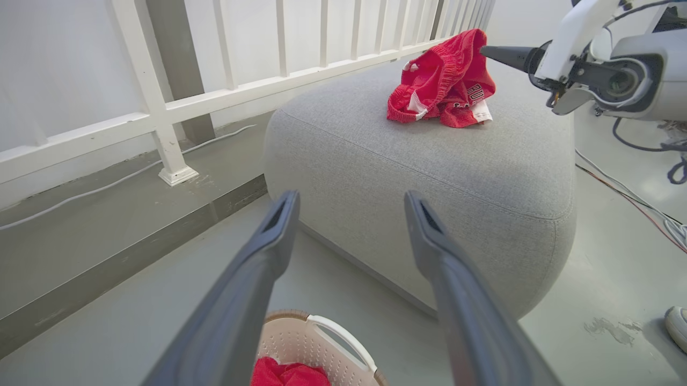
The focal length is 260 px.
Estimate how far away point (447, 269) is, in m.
0.069
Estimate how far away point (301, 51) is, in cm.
111.0
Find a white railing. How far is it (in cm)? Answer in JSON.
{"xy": [156, 102], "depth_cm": 55.2}
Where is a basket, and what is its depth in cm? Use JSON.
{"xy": [343, 335], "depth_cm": 32.9}
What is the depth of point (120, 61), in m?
0.654
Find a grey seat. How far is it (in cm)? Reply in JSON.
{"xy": [429, 161], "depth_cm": 36.5}
